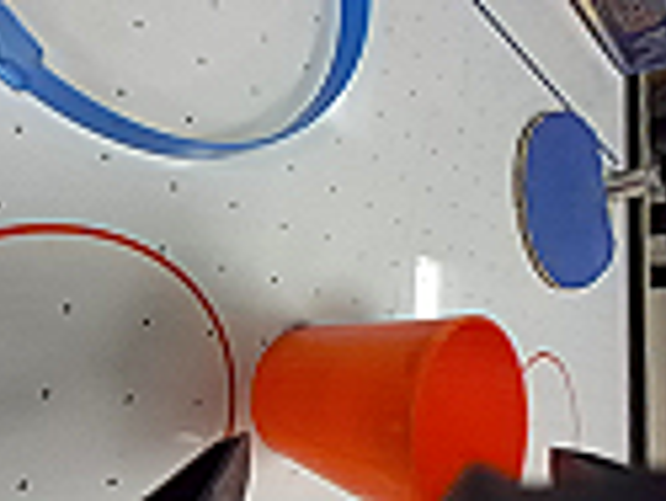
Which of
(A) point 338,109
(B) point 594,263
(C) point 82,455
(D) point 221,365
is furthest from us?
(B) point 594,263

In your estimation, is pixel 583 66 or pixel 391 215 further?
pixel 583 66

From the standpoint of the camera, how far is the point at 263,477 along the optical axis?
7.49 inches

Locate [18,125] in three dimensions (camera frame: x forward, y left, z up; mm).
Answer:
(142, 94, 38)

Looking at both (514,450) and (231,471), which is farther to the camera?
(514,450)

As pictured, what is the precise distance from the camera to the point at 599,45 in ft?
1.68

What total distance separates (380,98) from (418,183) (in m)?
0.05

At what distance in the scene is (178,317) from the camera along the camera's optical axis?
171 mm

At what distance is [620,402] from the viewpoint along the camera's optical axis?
47.6 centimetres

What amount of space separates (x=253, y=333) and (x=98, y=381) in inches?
2.34

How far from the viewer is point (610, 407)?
0.46 metres

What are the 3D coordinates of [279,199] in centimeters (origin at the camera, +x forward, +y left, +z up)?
(20.7, 2.3, 2.2)

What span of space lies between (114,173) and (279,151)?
7.2cm

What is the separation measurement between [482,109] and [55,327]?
0.29 meters

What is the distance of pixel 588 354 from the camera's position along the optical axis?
43.1cm

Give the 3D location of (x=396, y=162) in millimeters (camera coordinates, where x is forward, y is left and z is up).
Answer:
(263, -34, 48)

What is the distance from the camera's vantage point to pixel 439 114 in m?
0.29

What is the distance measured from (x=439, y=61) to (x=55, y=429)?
27.7cm

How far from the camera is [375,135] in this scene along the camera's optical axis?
0.830 ft

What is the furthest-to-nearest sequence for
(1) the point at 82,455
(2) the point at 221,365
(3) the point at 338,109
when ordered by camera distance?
(3) the point at 338,109
(2) the point at 221,365
(1) the point at 82,455

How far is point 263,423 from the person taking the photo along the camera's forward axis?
18.0 cm

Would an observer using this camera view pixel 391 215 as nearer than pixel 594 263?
Yes

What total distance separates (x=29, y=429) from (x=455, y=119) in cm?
27.2
